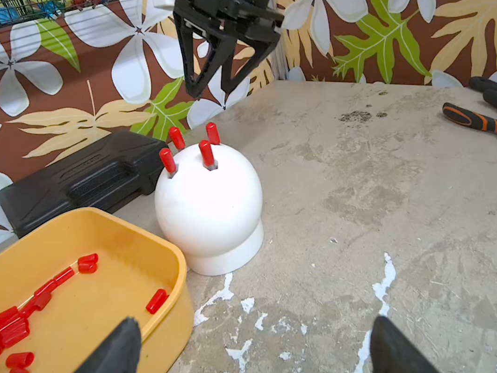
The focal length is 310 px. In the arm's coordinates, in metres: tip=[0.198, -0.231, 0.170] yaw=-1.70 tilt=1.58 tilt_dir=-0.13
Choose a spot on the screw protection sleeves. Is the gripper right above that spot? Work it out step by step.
Screw protection sleeves: pixel (205, 153)
Where the gripper would land: below the image
Gap right in the image ≈ -0.057 m
Gap up in the image ≈ 0.208 m
Image right, in the arm's axes = (cos(yaw), sin(yaw)) = (cos(-1.70), sin(-1.70)) = (-0.129, -0.992)
Image up, in the arm's axes = (-sin(yaw), cos(yaw)) = (0.992, -0.129)
Move = gap right * image right + gap up * image up = -0.057 * (-0.129, -0.992) + 0.208 * (0.992, -0.129) = (0.214, 0.030) m
New position = tip + move = (0.198, -0.231) + (0.214, 0.030) = (0.412, -0.201) m
Length of the move = sqrt(0.214^2 + 0.030^2) = 0.216 m
Lined up (within 0.02 m)? 0.216 >= 0.02, so no
